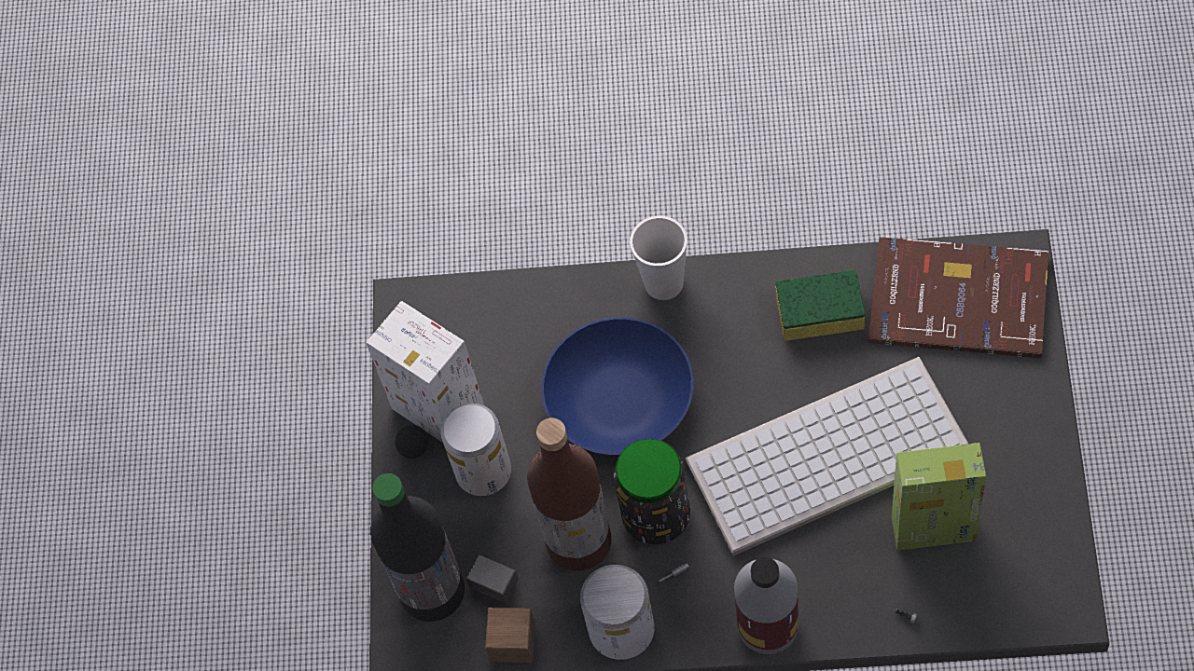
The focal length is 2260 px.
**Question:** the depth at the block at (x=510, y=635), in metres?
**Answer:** roughly 2.50 meters

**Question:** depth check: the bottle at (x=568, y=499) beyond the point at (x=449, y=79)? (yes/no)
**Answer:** no

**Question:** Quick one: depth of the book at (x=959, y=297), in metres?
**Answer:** roughly 2.68 meters

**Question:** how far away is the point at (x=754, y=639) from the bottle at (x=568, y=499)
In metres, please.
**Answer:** roughly 0.27 meters

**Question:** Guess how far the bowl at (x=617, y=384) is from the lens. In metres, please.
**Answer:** roughly 2.68 meters

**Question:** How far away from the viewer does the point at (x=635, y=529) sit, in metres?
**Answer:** roughly 2.55 meters

